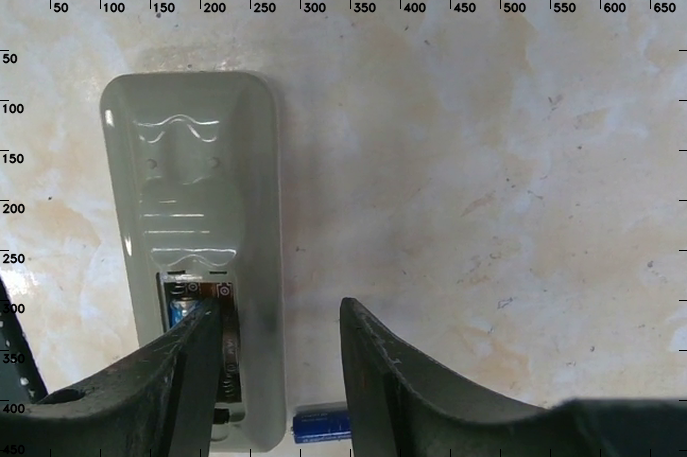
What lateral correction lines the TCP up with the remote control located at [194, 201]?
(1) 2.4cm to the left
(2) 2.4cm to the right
1
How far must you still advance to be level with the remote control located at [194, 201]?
1.2cm
